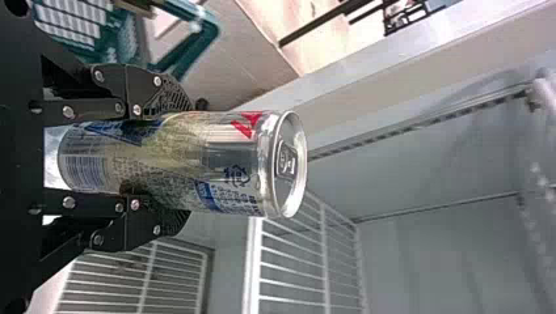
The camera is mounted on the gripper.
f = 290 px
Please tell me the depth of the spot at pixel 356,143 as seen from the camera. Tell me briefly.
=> Roughly 0.335 m.
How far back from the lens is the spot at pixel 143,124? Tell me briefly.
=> I'd say 0.147 m.
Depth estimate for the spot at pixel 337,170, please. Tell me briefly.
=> It's about 0.394 m away.
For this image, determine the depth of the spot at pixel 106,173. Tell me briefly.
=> 0.149 m from the camera.
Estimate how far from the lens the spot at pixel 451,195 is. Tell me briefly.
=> Roughly 0.463 m.
